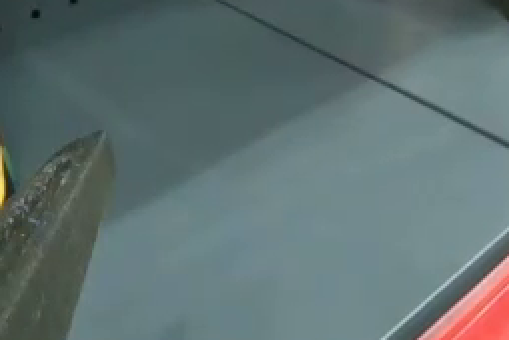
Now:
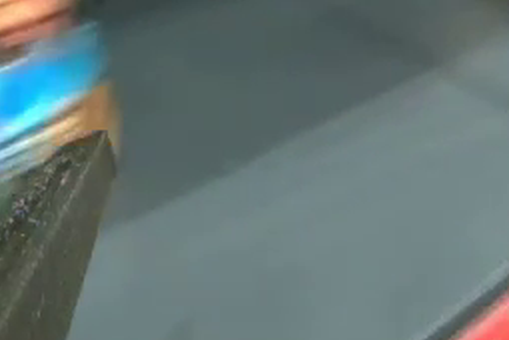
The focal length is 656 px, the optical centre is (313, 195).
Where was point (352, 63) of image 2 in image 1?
[285, 78]
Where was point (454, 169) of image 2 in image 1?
[388, 187]
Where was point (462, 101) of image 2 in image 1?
[397, 114]
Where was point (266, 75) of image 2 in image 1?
[196, 94]
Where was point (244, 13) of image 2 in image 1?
[175, 28]
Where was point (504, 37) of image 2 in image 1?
[440, 46]
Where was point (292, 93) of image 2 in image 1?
[223, 112]
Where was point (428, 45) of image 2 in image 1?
[363, 56]
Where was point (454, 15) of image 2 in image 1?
[390, 24]
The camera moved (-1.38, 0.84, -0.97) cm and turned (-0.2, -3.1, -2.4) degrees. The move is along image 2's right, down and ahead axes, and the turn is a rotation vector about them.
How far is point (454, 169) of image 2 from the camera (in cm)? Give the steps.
Same point in image 1: (388, 187)
Lens distortion: small
Corrected for the turn = (388, 187) rotated by (0.2, 3.1, 2.4) degrees = (425, 189)
Shift in x = 425 − 454 = -29 px
Pixels from centre = 425 − 313 = 112 px
Depth = (focal length × move right − pixels from centre × move ahead) / shift = (656 × (-1.38) − 112 × (-0.97)) / (-29) = (-905.28 − (-108.64)) / (-29) = -796.64 / (-29) = 27.5 cm
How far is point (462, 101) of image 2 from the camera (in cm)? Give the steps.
Same point in image 1: (397, 114)
Lens distortion: small
Corrected for the turn = (397, 114) rotated by (0.2, 3.1, 2.4) degrees = (437, 115)
Shift in x = 437 − 462 = -25 px
Pixels from centre = 437 − 313 = 124 px
Depth = (focal length × move right − pixels from centre × move ahead) / shift = (656 × (-1.38) − 124 × (-0.97)) / (-25) = (-905.28 − (-120.28)) / (-25) = -785 / (-25) = 31.4 cm
